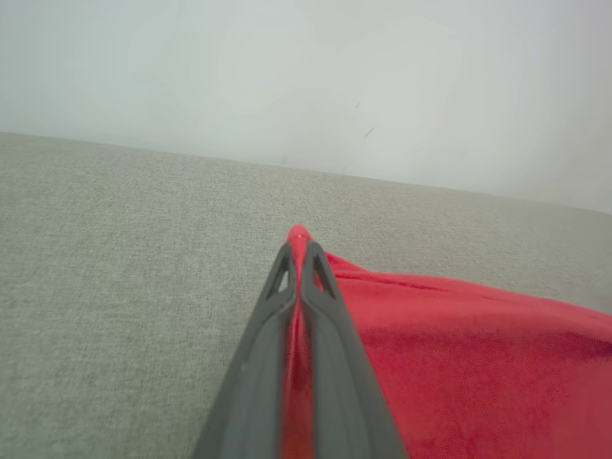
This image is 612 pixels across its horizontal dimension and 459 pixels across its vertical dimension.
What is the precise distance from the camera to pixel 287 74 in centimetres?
40.1

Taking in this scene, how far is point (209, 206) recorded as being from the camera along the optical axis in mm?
221

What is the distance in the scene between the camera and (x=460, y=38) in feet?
1.369

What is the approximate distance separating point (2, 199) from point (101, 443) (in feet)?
0.535

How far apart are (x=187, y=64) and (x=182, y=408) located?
1.262 feet

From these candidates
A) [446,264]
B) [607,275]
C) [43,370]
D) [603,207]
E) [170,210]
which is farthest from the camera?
[603,207]

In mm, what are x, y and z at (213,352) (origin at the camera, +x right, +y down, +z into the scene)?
(-42, 56, 135)

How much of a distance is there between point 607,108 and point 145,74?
0.735 metres

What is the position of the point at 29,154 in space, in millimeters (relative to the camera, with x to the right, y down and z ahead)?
(-209, -57, 220)

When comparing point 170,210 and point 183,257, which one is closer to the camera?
point 183,257

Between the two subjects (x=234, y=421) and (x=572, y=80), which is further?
(x=572, y=80)

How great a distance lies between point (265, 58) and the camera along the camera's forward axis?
0.386 metres

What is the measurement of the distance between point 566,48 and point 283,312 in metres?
0.612

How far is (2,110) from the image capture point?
35.3 centimetres

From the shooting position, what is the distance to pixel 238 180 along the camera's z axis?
26.6 centimetres

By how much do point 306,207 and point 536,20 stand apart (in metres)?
0.442

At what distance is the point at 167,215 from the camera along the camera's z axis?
19.9 centimetres

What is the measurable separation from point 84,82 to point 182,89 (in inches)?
4.49

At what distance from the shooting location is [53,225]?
0.549 feet

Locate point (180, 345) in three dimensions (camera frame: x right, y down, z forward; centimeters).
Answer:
(-5.7, 5.2, 13.3)

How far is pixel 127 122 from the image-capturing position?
0.394 m

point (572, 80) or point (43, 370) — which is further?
point (572, 80)

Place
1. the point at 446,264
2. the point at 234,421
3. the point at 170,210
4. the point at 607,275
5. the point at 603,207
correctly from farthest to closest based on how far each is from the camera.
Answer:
the point at 603,207, the point at 607,275, the point at 446,264, the point at 170,210, the point at 234,421
